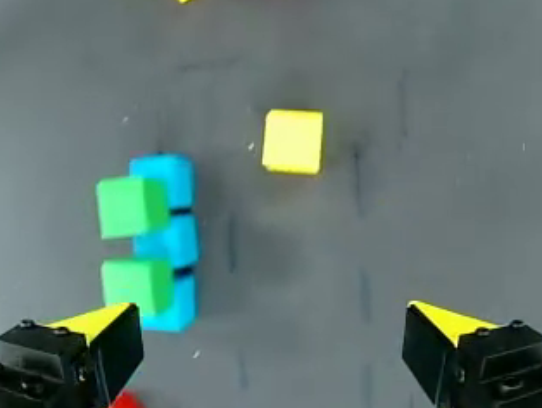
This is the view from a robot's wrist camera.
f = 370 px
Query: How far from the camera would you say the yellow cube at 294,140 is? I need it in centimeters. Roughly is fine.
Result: 20 centimeters
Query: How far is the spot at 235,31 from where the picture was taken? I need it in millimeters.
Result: 234 millimeters
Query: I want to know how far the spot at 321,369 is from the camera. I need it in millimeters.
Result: 228 millimeters
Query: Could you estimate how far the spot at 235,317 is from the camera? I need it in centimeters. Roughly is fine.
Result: 23 centimeters
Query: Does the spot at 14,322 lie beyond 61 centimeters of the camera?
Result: no
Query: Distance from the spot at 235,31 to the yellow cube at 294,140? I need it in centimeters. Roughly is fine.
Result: 10 centimeters
